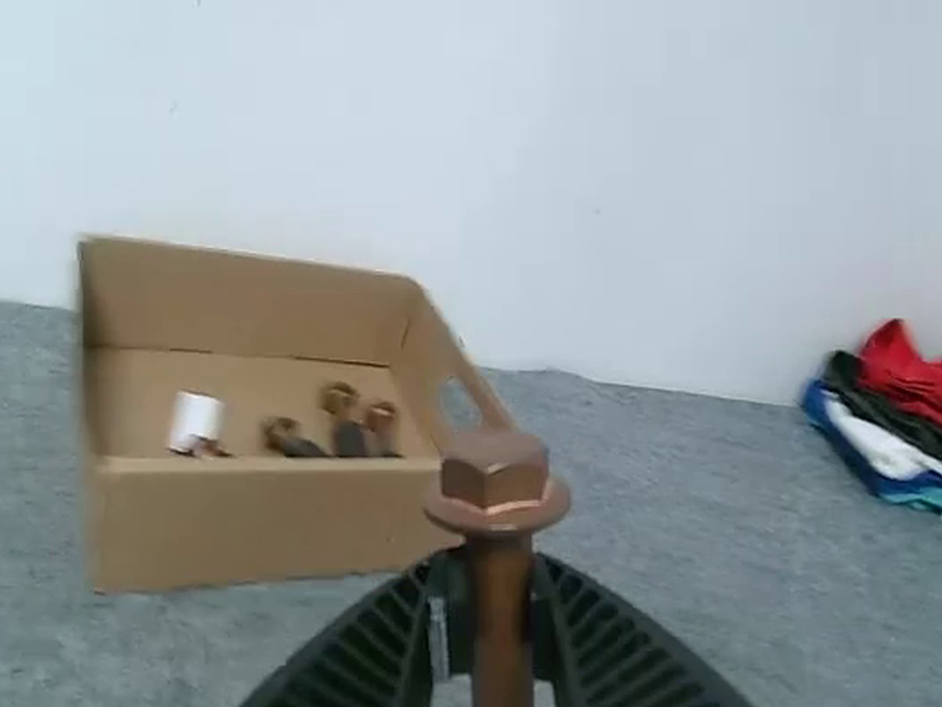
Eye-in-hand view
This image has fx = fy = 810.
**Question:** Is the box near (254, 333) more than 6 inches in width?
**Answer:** yep

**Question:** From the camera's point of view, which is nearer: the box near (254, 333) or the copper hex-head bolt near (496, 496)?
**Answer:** the copper hex-head bolt

